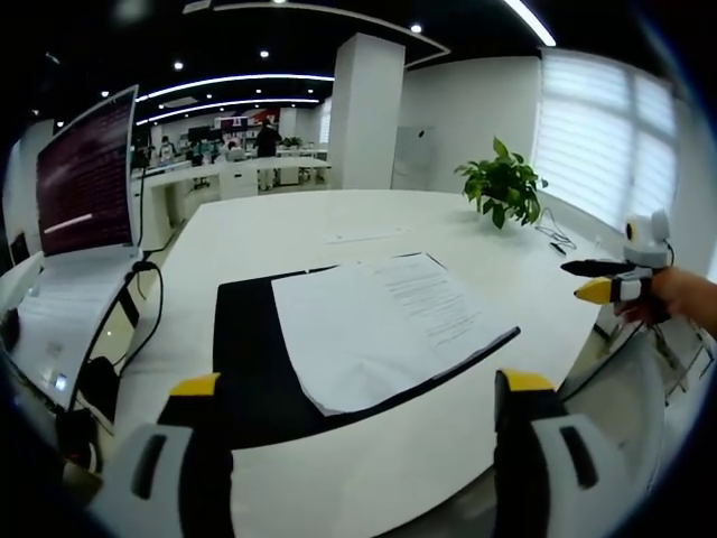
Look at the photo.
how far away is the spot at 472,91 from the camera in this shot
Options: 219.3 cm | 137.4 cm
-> 219.3 cm
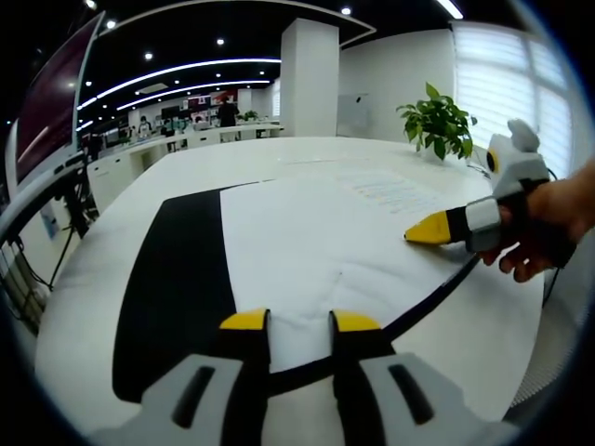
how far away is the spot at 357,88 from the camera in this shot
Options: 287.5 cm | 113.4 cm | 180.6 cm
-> 287.5 cm
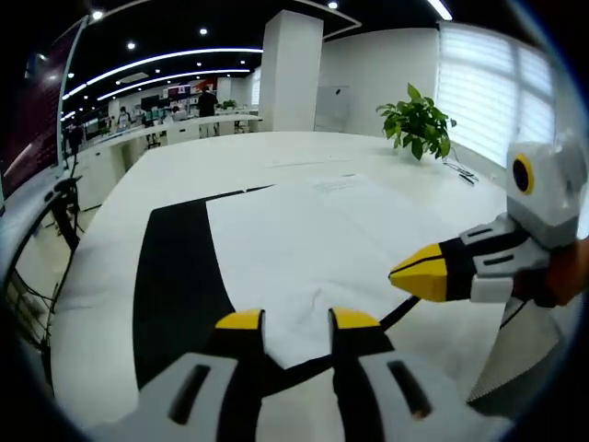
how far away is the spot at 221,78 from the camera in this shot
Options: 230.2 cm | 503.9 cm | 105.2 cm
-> 503.9 cm
